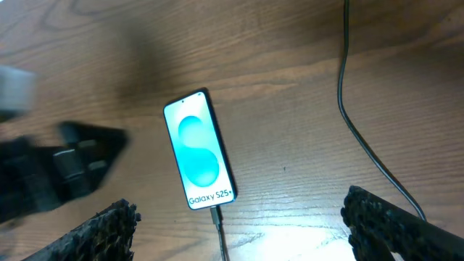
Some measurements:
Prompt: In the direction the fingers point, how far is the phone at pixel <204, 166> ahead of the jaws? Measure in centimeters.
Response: About 20 cm along the axis.

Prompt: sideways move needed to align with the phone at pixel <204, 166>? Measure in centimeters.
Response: That's 4 cm to the left.

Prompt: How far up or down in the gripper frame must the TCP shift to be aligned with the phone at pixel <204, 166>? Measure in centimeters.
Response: Move the gripper 11 cm down.

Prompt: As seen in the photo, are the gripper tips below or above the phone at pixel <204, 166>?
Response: The gripper tips appear below the phone at pixel <204, 166> in the photo.

